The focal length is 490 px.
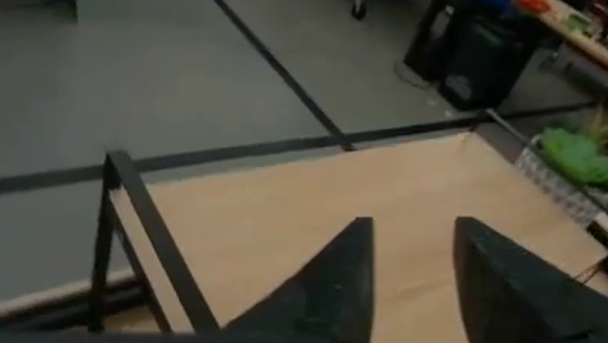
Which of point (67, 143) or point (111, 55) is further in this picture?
point (111, 55)

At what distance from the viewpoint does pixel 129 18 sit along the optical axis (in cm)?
265.8

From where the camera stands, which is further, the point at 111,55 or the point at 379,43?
the point at 379,43

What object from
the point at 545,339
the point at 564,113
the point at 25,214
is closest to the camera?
the point at 545,339

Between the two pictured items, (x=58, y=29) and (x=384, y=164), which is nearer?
(x=384, y=164)

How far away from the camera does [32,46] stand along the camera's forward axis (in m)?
2.216

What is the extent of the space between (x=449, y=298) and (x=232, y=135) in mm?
1857

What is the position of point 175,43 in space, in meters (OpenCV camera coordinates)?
(-0.645, -0.658, 2.611)

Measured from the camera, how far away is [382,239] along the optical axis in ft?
1.249

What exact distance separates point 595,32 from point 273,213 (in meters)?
3.123

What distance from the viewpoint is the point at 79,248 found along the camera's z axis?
152.4 centimetres

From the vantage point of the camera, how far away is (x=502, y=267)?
0.076m

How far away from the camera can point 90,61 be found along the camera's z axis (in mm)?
2267

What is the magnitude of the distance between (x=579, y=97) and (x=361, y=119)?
93.48 inches

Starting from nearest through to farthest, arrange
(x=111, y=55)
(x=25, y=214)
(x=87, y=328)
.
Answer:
(x=87, y=328), (x=25, y=214), (x=111, y=55)

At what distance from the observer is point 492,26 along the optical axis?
2.907 m

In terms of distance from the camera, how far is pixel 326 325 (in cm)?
6.2

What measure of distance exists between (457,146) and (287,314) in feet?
1.633

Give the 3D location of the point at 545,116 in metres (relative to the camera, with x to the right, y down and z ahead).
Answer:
(1.710, -0.392, 3.263)

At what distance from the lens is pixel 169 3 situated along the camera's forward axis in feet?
9.611

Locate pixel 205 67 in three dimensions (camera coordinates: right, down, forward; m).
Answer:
(-0.475, -0.516, 2.512)

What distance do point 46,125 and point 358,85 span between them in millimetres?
1617

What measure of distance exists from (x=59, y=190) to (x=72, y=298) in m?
1.376
